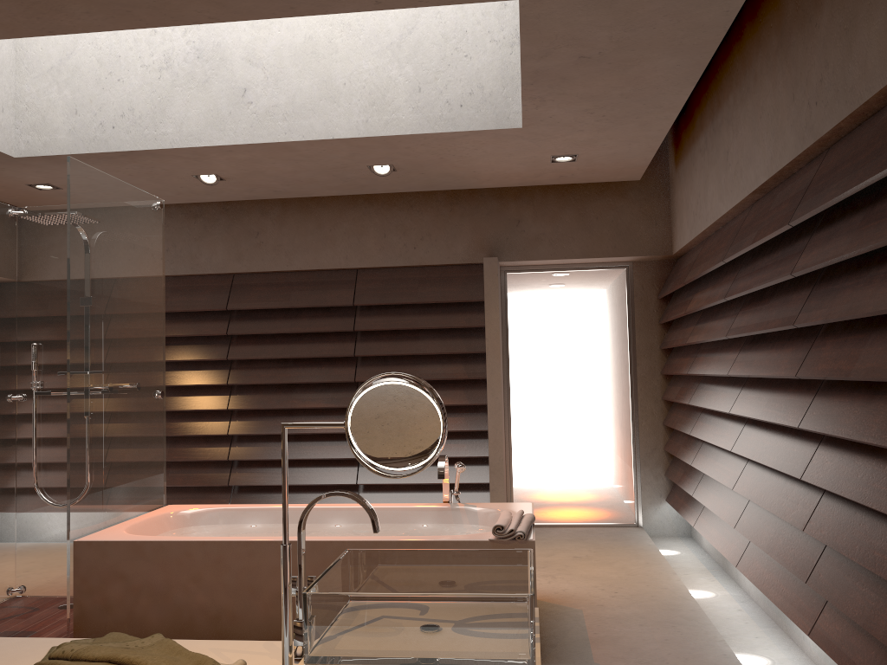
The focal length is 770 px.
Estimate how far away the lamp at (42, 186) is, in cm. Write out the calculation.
Edge pixels: (27, 185), (60, 188)
Physical size ≈ 22.4 cm
Apparent size = √((60 − 27)² + (188 − 185)²) = 33 px
Depth = focal length × physical size ÷ apparent size = 770 × 22.4 ÷ 33 = 522.7 cm
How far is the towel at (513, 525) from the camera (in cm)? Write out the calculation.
Edge pixels: (493, 525), (533, 525)
Physical size ≈ 17.1 cm
Apparent size = 533 − 493 = 40 px
Depth = focal length × physical size ÷ apparent size = 770 × 17.1 ÷ 40 = 329.2 cm
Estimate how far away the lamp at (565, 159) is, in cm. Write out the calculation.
Edge pixels: (551, 159), (576, 158)
Physical size ≈ 16.1 cm
Apparent size = √((576 − 551)² + (159 − 158)²) = 25 px
Depth = focal length × physical size ÷ apparent size = 770 × 16.1 ÷ 25 = 495.9 cm
